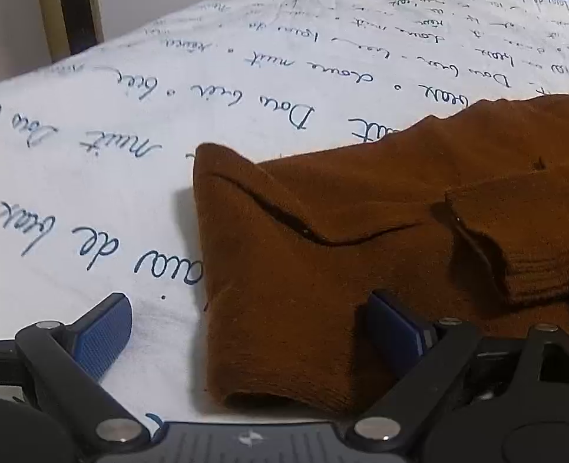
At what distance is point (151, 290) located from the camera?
15.3cm

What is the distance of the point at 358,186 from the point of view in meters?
0.19

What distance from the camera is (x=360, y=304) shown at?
14.3 cm

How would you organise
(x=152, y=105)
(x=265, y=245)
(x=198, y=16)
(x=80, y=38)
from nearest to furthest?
(x=265, y=245) → (x=152, y=105) → (x=198, y=16) → (x=80, y=38)

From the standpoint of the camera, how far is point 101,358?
11.4cm

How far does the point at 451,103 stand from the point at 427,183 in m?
0.12

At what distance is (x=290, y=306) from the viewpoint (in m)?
0.13

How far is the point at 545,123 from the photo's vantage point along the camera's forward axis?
259mm

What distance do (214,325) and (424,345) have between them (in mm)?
61

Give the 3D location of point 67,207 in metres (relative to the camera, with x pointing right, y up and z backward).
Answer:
(-0.097, 0.010, -0.181)

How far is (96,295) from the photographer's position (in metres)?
0.15

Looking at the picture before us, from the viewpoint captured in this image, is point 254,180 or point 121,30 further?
point 121,30

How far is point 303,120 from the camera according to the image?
0.25m

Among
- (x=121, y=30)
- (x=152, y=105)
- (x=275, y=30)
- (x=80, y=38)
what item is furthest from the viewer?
(x=121, y=30)

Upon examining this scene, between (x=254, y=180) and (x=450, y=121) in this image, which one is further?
(x=450, y=121)

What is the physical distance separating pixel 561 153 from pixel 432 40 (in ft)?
0.66

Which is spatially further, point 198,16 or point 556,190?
point 198,16

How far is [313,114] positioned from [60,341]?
0.20m

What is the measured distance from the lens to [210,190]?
0.536 feet

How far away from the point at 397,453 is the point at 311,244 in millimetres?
103

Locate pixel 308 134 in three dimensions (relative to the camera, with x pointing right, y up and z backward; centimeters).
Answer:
(1.4, 5.3, -23.9)

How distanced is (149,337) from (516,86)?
335 mm

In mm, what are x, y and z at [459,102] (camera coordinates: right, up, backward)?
(125, 88, -284)
